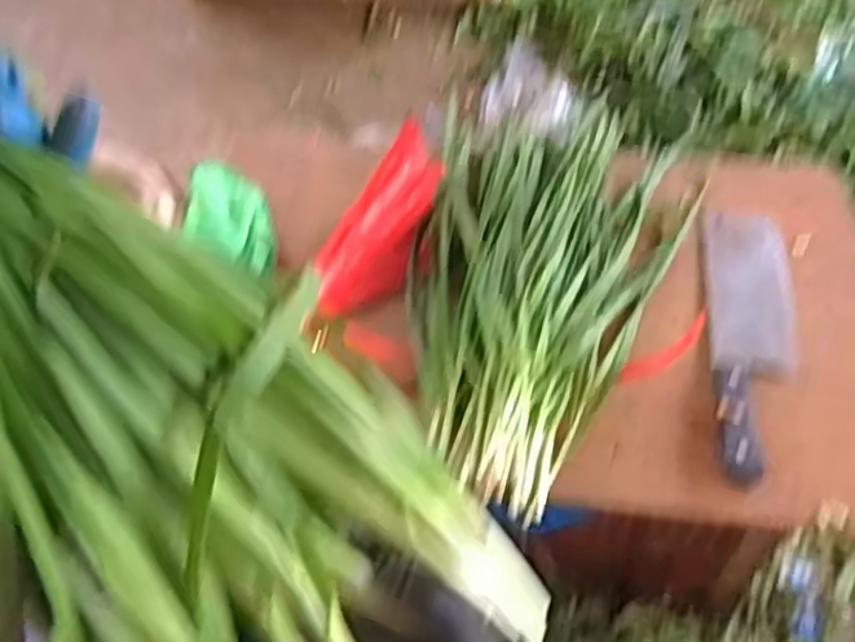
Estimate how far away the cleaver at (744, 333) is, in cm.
72.8
